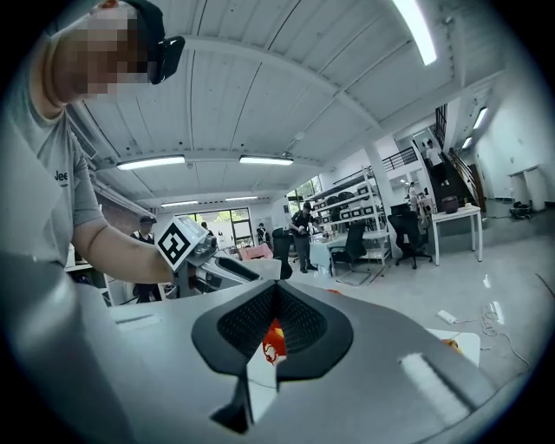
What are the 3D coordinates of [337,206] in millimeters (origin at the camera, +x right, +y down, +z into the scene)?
(1529, -229, 3180)

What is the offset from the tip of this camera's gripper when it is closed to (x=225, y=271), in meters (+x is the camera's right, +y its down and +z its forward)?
(-0.083, 0.043, 0.100)

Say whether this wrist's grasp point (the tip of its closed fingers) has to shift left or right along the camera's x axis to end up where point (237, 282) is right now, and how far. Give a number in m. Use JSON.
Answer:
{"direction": "left", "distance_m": 0.058}

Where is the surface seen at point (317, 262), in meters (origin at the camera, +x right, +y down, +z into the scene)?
(0.859, 0.999, 2.669)

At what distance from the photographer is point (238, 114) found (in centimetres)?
169.0

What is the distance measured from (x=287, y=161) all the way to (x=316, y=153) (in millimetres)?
1089

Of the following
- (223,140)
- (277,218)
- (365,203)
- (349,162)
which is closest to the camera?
(223,140)

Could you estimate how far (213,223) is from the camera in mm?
4771

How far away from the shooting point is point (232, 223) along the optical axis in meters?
4.973

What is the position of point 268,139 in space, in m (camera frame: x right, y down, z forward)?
(-0.188, -1.542, 2.428)

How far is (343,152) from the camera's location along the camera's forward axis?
3.061 metres

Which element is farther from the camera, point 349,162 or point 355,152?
point 349,162

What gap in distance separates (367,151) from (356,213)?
149.9 cm

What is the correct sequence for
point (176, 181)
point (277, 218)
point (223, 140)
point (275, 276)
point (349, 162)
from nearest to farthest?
1. point (275, 276)
2. point (223, 140)
3. point (176, 181)
4. point (277, 218)
5. point (349, 162)

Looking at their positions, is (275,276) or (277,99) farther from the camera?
(277,99)

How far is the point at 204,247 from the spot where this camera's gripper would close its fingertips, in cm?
18.1

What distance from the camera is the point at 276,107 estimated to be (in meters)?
1.680

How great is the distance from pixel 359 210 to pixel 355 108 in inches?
79.23

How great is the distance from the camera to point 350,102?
1479 millimetres

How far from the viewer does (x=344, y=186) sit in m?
2.917

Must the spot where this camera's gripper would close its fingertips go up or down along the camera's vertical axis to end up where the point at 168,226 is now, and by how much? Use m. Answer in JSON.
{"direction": "up", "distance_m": 0.034}

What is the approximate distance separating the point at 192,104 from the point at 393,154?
9.494 meters

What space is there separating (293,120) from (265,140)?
0.680 metres

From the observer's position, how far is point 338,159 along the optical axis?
128.20 inches

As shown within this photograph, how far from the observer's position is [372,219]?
298.7 cm

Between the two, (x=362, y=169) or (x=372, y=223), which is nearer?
(x=362, y=169)

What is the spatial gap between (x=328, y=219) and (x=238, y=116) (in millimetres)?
3120
